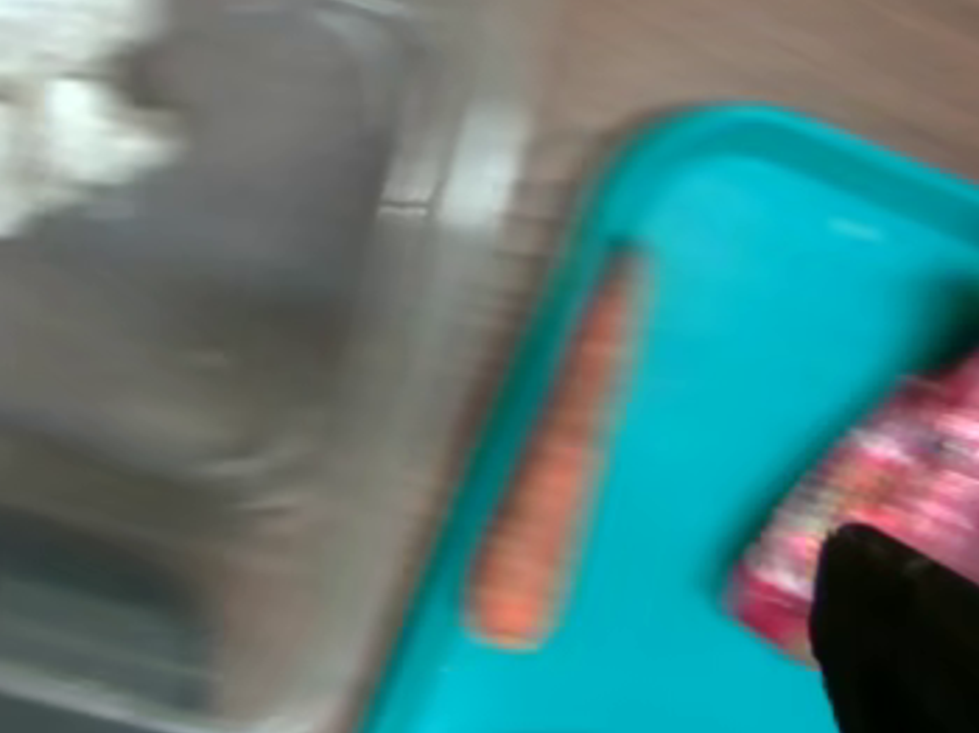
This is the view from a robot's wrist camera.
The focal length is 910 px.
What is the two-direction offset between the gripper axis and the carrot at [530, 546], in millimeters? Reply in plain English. The in-plane displacement from the gripper axis to the carrot at [530, 546] amounts to 37 mm to the right and 129 mm down.
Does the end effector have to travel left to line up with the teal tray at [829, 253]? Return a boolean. false
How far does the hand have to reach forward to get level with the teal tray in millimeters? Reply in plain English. It's 183 mm.
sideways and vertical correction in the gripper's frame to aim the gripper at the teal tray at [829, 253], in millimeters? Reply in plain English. Go 133 mm to the right and 57 mm down.
